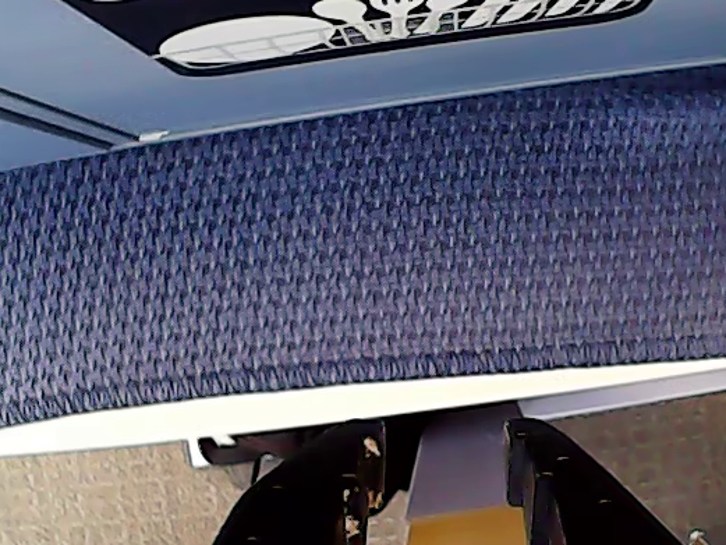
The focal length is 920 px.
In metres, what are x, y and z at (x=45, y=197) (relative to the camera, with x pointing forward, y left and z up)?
(0.266, 0.093, 0.022)

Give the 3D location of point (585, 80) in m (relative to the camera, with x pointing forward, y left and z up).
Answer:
(0.254, -0.063, 0.055)

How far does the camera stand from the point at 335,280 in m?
0.263

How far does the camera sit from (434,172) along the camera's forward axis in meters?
0.258

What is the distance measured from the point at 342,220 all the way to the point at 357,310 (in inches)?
1.02

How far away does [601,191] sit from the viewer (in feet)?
0.835

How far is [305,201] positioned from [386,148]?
0.027 m

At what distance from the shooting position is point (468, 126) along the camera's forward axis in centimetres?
25.7

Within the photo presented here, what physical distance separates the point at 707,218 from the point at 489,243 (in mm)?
62

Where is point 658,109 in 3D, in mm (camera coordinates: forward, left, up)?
(250, -83, 46)

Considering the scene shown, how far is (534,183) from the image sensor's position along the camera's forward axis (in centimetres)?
25.6

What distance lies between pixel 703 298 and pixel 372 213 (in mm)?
98

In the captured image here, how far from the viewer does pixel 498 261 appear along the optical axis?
259 mm

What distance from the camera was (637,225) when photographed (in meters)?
0.254

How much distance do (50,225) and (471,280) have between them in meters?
0.123

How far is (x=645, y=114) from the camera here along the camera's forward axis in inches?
9.88

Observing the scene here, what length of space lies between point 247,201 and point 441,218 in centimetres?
5.5

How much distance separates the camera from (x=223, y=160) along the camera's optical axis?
262 millimetres
